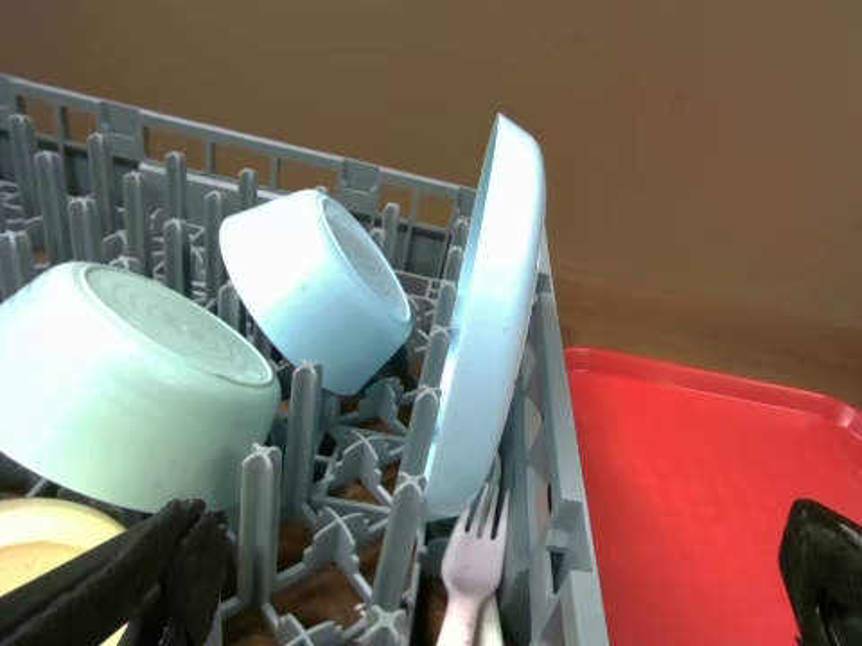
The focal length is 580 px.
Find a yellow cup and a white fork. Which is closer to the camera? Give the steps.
Yellow cup: pixel (0, 546), depth ≈ 16.9 cm
White fork: pixel (471, 546), depth ≈ 25.2 cm
Comparison: 16.9 < 25.2
Closer: yellow cup
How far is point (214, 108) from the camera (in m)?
0.547
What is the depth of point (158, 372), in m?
0.196
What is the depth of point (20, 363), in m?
0.184
